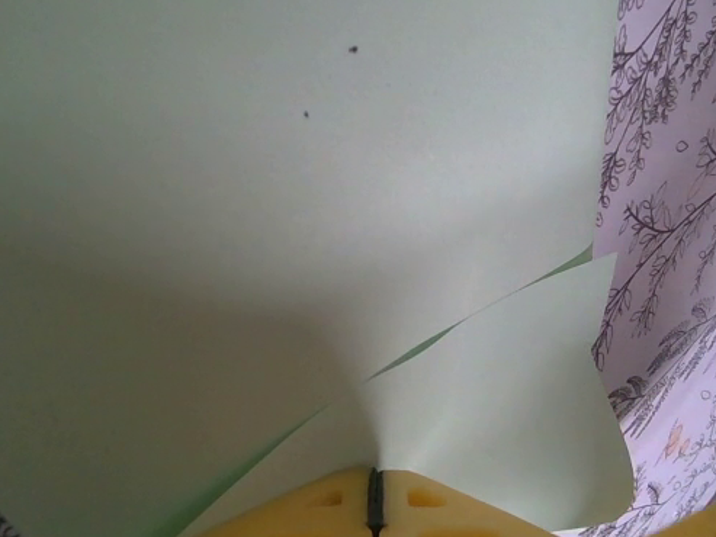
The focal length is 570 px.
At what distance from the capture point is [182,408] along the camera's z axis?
0.066 meters

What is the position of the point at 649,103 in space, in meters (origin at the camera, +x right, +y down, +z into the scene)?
(0.057, -0.032, 0.110)

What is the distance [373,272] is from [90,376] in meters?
0.037

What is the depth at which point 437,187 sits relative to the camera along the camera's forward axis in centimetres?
8.0

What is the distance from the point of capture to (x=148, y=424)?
2.50 inches

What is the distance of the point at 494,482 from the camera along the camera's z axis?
4.55 inches

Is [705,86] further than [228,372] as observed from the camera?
Yes

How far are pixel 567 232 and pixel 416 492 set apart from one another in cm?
5.7

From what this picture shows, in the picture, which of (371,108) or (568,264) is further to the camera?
(568,264)

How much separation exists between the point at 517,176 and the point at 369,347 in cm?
3.7

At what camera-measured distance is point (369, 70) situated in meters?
0.067

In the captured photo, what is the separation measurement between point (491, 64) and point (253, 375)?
53 mm

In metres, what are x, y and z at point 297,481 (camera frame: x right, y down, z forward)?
(-0.009, 0.031, 0.082)

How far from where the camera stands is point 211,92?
5.6 cm

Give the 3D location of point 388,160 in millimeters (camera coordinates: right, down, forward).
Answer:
(4, -14, 73)

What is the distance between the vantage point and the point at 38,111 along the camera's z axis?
0.155 feet

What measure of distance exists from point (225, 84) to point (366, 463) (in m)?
0.062

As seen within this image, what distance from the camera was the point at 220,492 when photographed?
0.073 metres

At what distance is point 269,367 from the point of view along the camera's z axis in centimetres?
7.2

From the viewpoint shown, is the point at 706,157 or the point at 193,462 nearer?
the point at 193,462

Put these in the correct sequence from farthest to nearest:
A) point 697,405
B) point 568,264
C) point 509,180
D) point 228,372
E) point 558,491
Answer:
point 697,405 > point 558,491 > point 568,264 > point 509,180 > point 228,372

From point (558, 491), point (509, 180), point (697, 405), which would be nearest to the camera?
point (509, 180)
